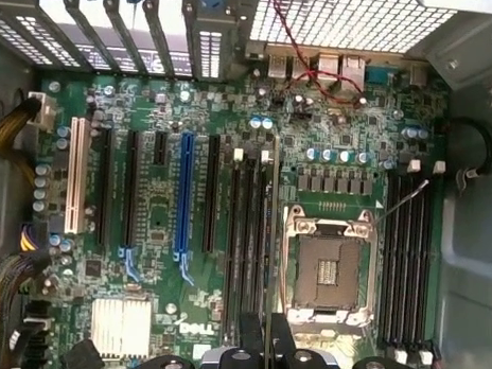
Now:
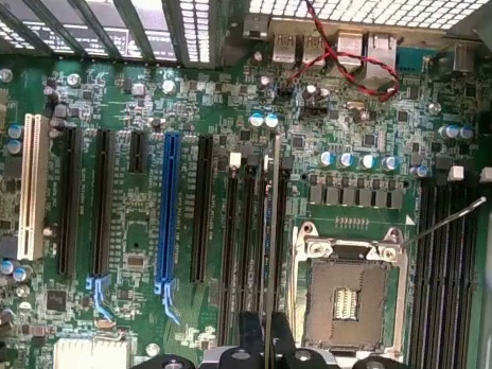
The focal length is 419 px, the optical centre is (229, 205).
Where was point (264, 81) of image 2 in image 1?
[261, 92]
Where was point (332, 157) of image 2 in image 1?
[316, 153]
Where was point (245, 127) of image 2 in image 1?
[246, 129]
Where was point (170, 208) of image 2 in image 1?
[186, 193]
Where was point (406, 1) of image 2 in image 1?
[368, 33]
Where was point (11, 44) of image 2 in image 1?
[62, 62]
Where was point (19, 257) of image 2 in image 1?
[66, 231]
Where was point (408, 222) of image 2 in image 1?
[378, 205]
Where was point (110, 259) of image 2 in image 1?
[137, 234]
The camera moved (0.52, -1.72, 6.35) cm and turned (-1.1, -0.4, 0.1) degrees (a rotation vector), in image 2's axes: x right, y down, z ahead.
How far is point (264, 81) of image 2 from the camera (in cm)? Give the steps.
Same point in image 1: (261, 92)
Lens distortion: small
Corrected for the turn = (261, 92) rotated by (1.1, 0.4, -0.1) degrees = (264, 83)
Parallax in y = 83 - 81 = 2 px, too small to triangulate
Depth by eye ≈ 25.1 cm
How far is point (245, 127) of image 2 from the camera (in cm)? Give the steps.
Same point in image 1: (246, 129)
Lens distortion: small
Corrected for the turn = (246, 129) rotated by (1.1, 0.4, -0.1) degrees = (249, 121)
Parallax in y = 121 - 127 = -6 px, too small to triangulate
Depth by eye ≈ 26.3 cm
